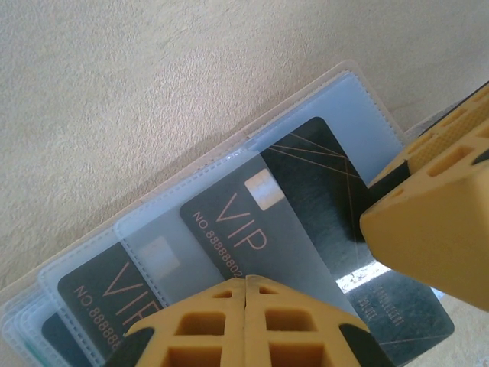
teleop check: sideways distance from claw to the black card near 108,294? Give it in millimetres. left 40mm
